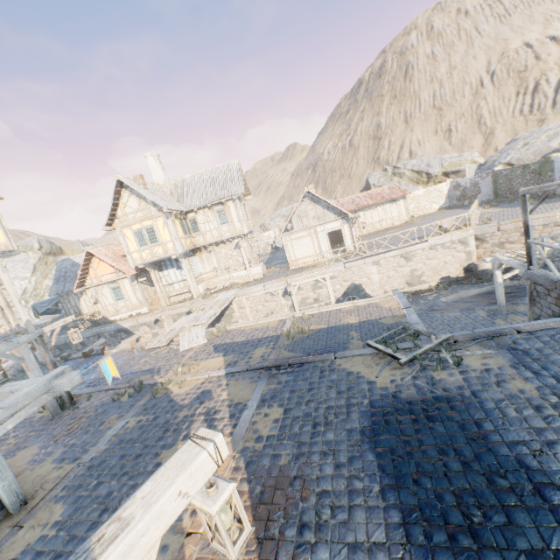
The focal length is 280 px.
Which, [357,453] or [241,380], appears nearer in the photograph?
[357,453]

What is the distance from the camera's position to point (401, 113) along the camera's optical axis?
65438mm

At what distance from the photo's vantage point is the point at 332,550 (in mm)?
3736

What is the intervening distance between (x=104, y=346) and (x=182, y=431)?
1109 cm

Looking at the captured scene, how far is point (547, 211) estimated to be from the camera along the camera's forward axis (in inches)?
722

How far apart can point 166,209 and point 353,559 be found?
19581mm

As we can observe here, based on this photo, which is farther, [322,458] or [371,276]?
[371,276]

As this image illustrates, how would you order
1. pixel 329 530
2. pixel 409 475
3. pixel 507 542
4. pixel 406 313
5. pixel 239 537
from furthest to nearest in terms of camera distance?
1. pixel 406 313
2. pixel 409 475
3. pixel 329 530
4. pixel 507 542
5. pixel 239 537

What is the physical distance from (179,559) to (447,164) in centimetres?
4329

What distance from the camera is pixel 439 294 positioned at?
18.6 meters

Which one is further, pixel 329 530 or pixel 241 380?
pixel 241 380

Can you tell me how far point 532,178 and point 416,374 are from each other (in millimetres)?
27011

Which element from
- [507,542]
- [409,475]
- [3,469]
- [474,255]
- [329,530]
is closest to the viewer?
[507,542]

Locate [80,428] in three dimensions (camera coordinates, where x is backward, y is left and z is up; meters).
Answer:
(-8.56, 6.09, -4.54)

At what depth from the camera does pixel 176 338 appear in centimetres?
1408

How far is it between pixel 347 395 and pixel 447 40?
308 feet

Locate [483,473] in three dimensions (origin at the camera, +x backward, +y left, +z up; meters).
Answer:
(-4.12, -3.00, -2.86)

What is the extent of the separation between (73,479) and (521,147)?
4039 cm

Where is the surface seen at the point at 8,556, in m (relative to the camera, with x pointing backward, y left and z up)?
(-5.01, 4.86, -4.95)

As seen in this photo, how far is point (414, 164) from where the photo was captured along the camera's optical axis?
3900 cm

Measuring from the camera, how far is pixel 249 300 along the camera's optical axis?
21.1m

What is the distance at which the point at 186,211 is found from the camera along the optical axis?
73.2 ft

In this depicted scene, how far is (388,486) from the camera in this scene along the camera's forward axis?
14.2 ft
